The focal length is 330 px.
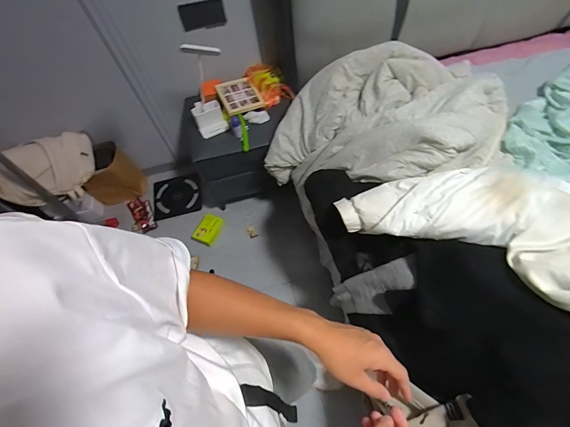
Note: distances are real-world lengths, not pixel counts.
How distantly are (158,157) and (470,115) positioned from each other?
162.1cm

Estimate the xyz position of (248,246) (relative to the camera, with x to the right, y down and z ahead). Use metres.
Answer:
(-0.192, 0.176, 1.758)

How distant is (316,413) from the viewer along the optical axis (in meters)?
1.249

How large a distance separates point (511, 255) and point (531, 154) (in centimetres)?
62.9

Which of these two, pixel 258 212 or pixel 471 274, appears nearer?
pixel 471 274

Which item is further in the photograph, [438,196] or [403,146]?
[403,146]

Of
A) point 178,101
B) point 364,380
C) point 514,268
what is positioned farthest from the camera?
point 178,101

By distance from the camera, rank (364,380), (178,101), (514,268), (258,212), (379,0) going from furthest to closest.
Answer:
(258,212) > (178,101) > (379,0) > (514,268) > (364,380)

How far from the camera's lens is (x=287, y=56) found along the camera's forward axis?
155.2 cm

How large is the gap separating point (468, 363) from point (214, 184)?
4.240 ft

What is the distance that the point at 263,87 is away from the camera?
1.567m

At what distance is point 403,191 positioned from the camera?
3.079ft

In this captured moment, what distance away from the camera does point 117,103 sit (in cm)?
158.8

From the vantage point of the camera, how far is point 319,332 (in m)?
0.459

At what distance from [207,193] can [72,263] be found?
168.9 centimetres

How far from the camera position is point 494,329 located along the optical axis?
76.6cm

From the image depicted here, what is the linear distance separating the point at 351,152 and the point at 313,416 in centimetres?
97.5

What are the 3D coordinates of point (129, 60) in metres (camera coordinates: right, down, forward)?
(-0.629, -0.620, 1.356)

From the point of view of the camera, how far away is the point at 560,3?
4.893 feet

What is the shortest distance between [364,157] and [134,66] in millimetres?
1014

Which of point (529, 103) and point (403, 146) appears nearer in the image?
point (403, 146)

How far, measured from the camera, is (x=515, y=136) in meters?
1.207

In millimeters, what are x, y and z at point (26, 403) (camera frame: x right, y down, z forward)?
(-128, 94, 168)
